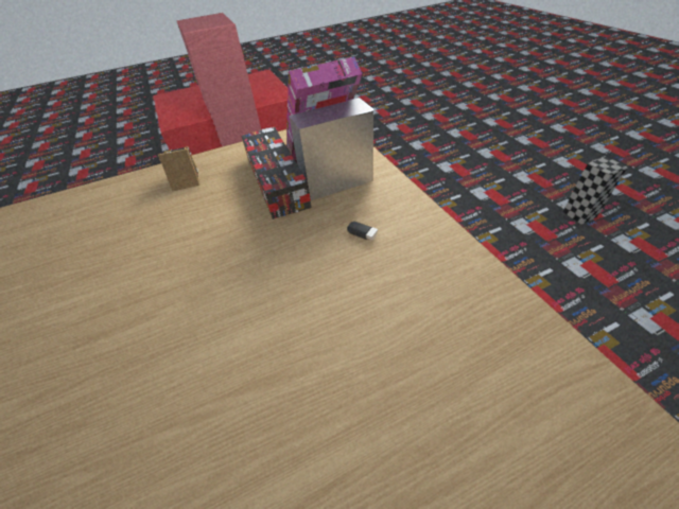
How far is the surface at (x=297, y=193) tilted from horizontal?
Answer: 90°
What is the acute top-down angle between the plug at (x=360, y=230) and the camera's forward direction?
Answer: 54°
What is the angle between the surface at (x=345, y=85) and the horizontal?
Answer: 56°
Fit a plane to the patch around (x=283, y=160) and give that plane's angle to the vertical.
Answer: 90°
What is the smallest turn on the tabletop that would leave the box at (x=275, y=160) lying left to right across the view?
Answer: 68°
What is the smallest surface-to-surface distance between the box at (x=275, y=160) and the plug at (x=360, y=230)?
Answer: 4 in
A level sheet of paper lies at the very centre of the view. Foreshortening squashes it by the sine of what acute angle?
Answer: 46°
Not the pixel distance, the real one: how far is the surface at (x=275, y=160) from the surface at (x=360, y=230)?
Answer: 9 in
